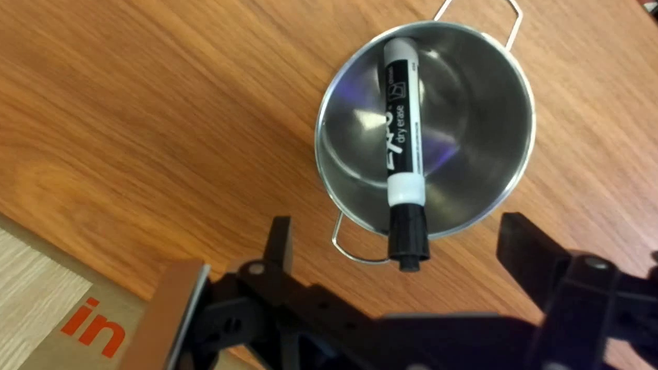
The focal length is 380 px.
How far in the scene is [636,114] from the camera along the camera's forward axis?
0.795 ft

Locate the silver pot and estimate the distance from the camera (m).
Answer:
[478,127], 0.211 m

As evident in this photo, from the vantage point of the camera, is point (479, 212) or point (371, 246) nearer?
point (479, 212)

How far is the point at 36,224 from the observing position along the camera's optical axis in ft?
0.819

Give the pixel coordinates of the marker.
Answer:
[402, 121]

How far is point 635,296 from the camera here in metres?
0.103

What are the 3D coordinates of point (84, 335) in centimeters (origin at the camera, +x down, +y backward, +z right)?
(8.9, -22.8, -14.5)

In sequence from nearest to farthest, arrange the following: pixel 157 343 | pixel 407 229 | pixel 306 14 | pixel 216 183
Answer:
pixel 157 343, pixel 407 229, pixel 306 14, pixel 216 183

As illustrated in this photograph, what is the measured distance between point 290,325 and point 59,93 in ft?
0.712

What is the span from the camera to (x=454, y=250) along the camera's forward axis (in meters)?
0.268

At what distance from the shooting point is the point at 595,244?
271 millimetres

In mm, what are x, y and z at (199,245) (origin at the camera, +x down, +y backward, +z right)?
(41, -259, -88)

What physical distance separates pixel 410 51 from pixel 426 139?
0.191 feet

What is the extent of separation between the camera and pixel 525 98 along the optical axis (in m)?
0.166

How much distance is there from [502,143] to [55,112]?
251mm

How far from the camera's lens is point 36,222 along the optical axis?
249 millimetres

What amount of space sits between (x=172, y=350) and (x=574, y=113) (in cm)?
25.9

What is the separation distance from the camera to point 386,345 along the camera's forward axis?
0.250ft

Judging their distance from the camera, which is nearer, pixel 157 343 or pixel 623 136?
pixel 157 343
